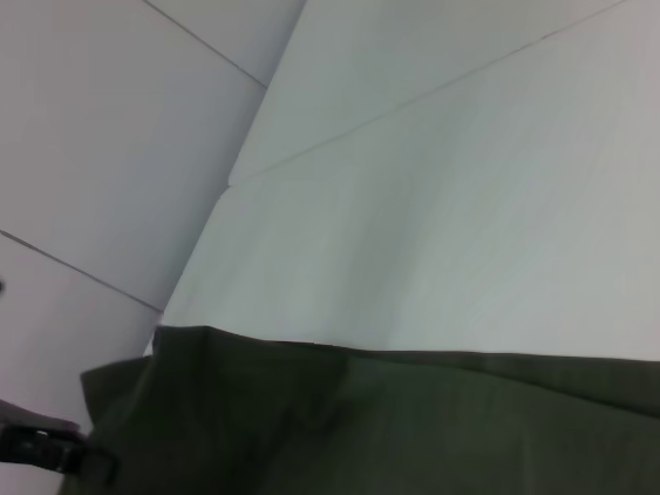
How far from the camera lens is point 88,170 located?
3.326 ft

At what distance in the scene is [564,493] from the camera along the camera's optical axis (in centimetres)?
33.1

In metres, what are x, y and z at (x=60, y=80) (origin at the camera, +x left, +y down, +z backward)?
(0.379, -0.235, -1.000)

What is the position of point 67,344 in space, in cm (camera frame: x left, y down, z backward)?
(36.2, 13.3, -98.3)

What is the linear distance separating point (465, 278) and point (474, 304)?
0.026 m

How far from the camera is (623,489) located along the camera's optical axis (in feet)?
1.013

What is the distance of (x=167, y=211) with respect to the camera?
1.073 metres

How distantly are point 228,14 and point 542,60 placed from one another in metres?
0.725

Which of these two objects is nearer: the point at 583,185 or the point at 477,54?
the point at 583,185

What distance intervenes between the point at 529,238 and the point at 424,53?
330mm

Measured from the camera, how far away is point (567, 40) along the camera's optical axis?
1.729 ft

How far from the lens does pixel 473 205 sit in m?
0.519

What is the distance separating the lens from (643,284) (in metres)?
0.366

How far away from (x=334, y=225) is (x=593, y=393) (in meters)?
0.379

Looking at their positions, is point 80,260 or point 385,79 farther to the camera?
point 80,260

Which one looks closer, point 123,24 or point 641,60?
point 641,60

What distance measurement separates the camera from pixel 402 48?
2.539ft
